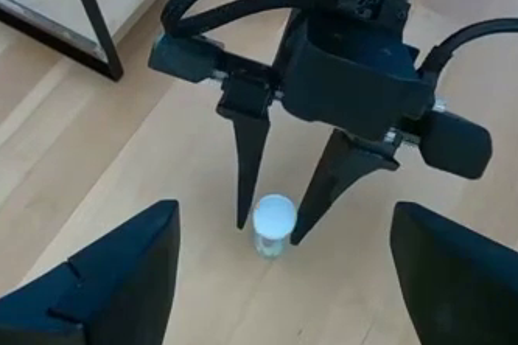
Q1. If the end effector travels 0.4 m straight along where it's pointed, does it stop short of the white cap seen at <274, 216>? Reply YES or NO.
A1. NO

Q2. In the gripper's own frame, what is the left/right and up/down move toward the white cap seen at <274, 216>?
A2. right: 0.010 m; down: 0.086 m

